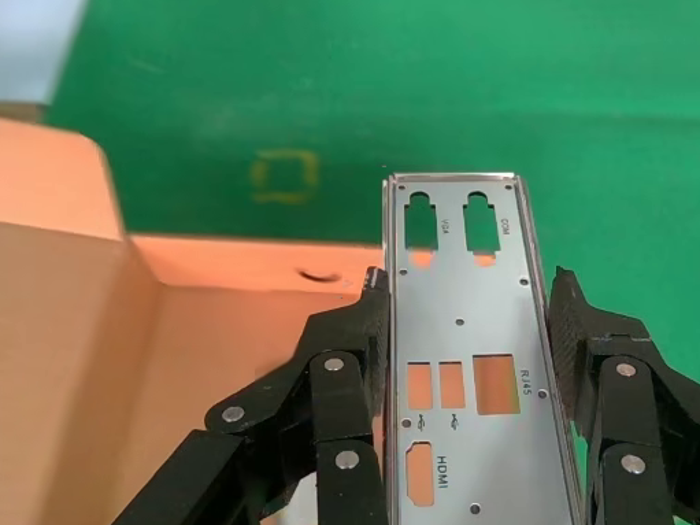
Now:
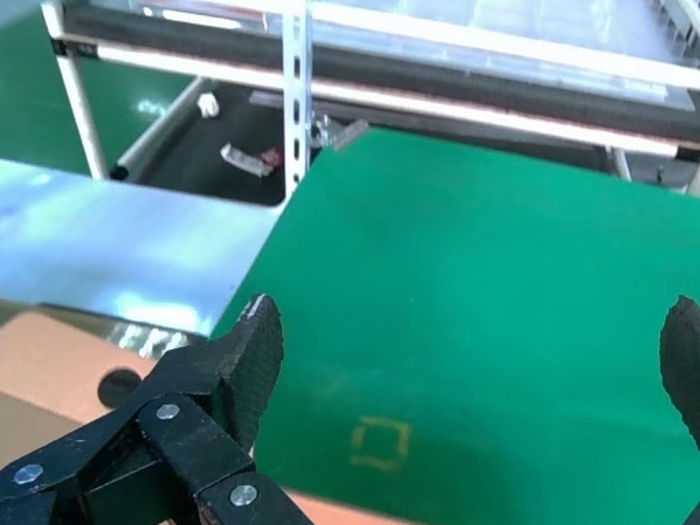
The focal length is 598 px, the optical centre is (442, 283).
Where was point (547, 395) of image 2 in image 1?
[470, 94]
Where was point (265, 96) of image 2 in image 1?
out of view
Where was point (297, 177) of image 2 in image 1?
out of view
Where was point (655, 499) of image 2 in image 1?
[598, 184]
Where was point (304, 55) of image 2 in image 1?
out of view
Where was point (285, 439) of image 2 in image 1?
[171, 190]
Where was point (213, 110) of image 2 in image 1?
out of view
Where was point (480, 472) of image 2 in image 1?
hidden
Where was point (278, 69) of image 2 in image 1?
out of view
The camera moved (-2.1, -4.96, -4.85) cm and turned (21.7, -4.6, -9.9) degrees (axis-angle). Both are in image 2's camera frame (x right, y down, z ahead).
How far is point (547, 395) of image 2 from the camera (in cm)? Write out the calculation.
Same point in image 1: (470, 94)
Lens distortion: small
Corrected for the turn = (470, 94) rotated by (-21.7, 4.6, 9.9) degrees = (528, 336)
Parallax in y = 336 - 395 = -59 px
Pixels from centre = 336 - 283 = 53 px
Depth = (focal length * move down - pixels from centre * move ahead) / parallax = (598 * (-4.96) - 53 * (-4.85)) / (-59) = (-2966.08 - (-257.05)) / (-59) = -2709.03 / (-59) = 45.9 cm
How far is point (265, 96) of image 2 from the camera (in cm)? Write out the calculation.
Same point in image 1: out of view, so can't triangulate
Estimated depth ~ 144.9 cm
